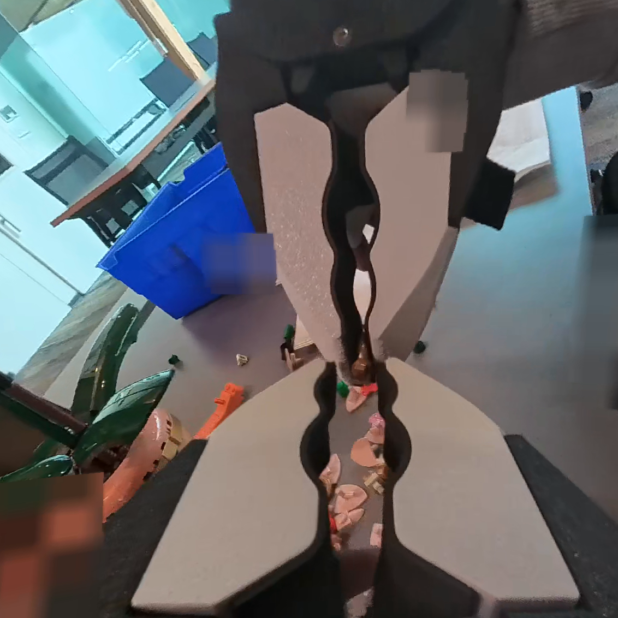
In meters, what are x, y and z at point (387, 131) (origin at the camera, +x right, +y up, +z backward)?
(0.025, 0.051, -0.143)

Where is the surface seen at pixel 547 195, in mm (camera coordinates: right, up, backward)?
(167, 74, -306)

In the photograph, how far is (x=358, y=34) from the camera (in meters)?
0.145

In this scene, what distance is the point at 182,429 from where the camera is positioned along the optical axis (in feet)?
0.853

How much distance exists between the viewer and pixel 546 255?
261 millimetres

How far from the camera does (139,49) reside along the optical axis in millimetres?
5479

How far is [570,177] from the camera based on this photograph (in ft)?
0.994

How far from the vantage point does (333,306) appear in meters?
0.145

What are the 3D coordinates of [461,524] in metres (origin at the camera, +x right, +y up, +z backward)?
(0.026, -0.037, -0.066)

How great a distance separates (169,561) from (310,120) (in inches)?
5.16

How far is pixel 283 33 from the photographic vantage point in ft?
0.505

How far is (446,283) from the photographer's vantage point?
11.93 inches

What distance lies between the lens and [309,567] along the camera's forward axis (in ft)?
0.207
